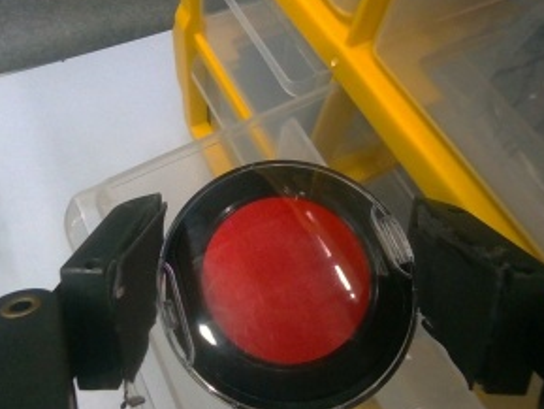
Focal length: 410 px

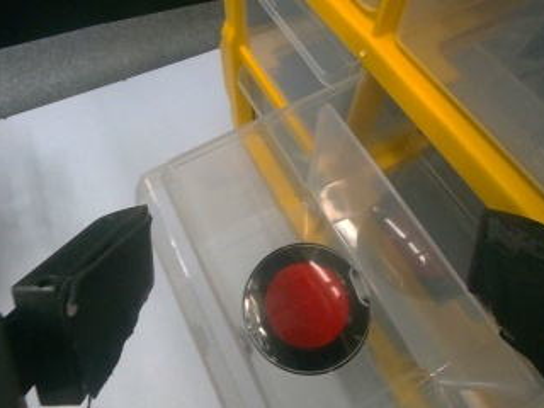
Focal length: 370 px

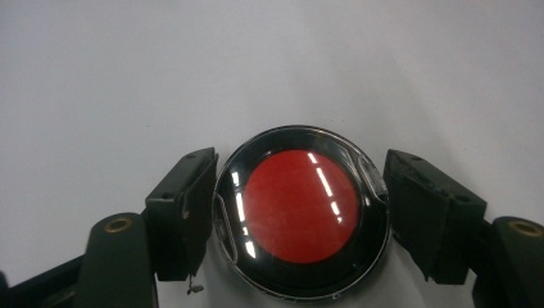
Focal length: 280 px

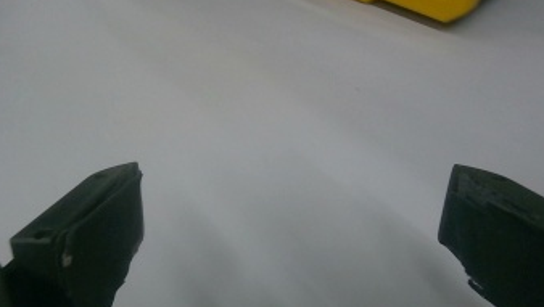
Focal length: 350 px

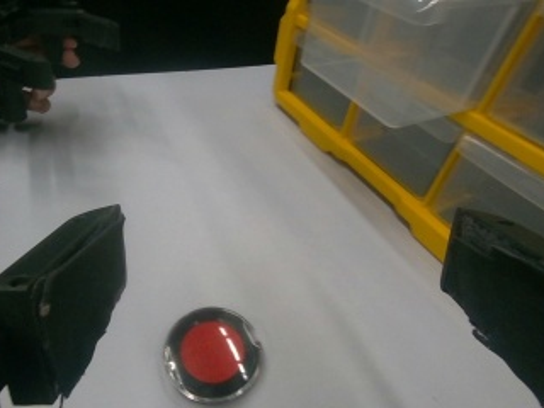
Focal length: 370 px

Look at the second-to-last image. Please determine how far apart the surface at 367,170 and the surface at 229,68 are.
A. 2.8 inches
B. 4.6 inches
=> B.
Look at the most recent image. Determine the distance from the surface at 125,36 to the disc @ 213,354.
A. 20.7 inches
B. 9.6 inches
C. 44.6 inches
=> A.
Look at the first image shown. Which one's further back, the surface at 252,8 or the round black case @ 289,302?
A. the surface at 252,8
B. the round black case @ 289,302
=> A.
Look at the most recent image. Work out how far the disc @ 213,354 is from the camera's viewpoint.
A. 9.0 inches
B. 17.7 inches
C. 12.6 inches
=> A.
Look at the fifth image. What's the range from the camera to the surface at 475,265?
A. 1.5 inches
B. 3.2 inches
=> B.
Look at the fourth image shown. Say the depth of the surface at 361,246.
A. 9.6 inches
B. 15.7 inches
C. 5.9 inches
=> C.
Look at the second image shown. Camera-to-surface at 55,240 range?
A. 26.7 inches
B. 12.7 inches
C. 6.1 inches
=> B.
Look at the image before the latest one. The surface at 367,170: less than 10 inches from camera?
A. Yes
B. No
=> A.
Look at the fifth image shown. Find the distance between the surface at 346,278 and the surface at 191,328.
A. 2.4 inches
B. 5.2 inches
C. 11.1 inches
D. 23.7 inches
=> B.
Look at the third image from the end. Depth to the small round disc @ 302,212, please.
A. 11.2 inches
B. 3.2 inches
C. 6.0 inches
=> B.
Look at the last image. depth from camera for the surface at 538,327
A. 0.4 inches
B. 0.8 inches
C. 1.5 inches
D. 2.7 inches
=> D.
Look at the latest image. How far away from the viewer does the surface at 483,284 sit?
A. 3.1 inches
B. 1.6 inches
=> A.
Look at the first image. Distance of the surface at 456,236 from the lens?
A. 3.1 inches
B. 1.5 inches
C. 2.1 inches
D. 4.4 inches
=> A.
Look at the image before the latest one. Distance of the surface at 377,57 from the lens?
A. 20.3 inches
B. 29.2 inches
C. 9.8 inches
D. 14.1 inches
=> C.
